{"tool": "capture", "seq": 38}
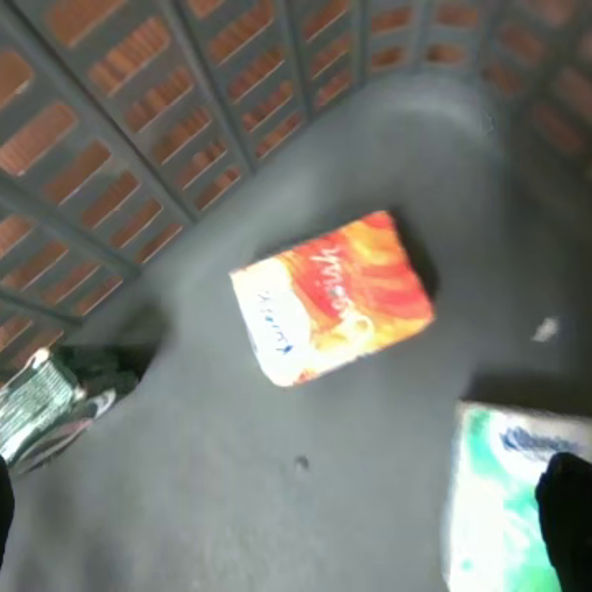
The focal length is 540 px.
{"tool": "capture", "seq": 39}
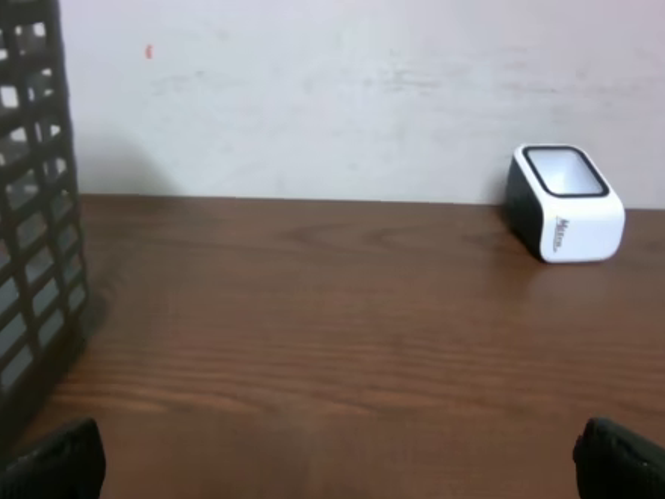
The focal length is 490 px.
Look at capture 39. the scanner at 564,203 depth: 0.47 meters.
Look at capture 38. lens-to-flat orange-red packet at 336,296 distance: 0.22 meters.
